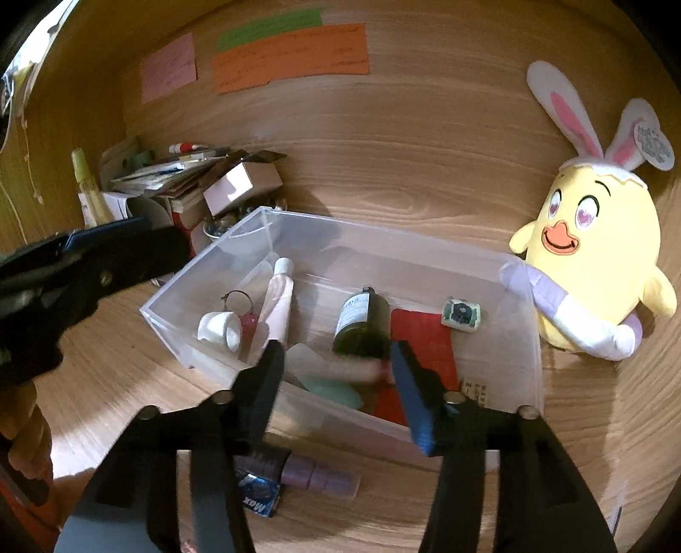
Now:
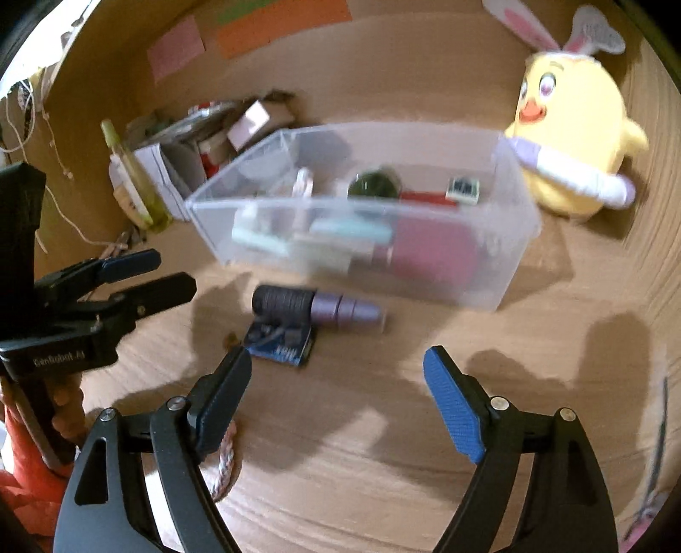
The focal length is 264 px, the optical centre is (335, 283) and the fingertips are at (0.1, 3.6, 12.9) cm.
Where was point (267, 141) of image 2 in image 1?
[246, 219]
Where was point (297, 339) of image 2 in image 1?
[266, 494]
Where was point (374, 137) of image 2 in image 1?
[370, 237]
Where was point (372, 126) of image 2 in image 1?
[369, 228]
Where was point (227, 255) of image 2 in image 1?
[190, 361]
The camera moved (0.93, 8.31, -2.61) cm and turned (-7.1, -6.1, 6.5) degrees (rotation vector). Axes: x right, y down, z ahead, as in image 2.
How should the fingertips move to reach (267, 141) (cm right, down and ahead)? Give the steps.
Same point in image 1: (246, 219)
Lens distortion: too large to triangulate
Depth ~ 26.4 cm
Right of the camera ~ -7.8 cm
Down from the camera ~ -16.3 cm
Offset = (right, down, depth) - fingertips = (-7.8, -16.3, 26.4) - (0.1, 3.6, 12.9) = (-7.9, -19.9, 13.5) cm
Would the fingertips close on that exact spot? no
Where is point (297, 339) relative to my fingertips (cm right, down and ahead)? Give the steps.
Same point in image 1: (266, 494)
Lens distortion: too large to triangulate
Depth ~ 16.7 cm
Right of the camera ~ -2.4 cm
Down from the camera ~ 3.7 cm
Offset = (right, down, depth) - fingertips = (-2.4, 3.7, 16.7) - (0.1, 3.6, 12.9) = (-2.5, 0.1, 3.8) cm
Would the fingertips close on that exact spot? no
